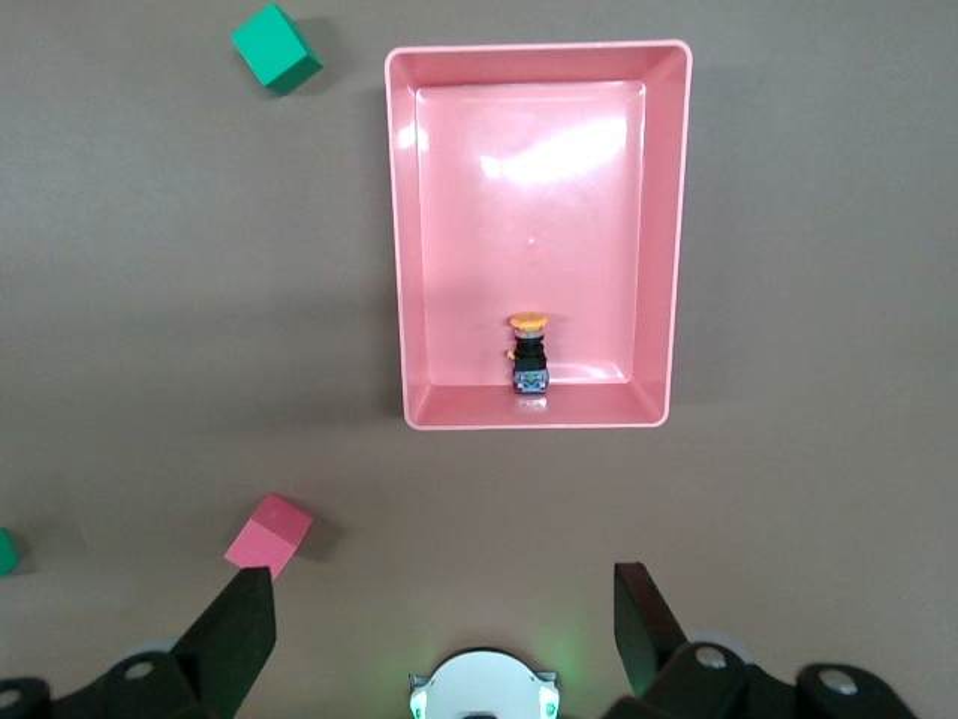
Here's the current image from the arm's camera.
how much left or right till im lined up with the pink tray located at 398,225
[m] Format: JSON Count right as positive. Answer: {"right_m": -0.055}
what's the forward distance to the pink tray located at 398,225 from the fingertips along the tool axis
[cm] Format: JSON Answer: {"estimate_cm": 33.3}
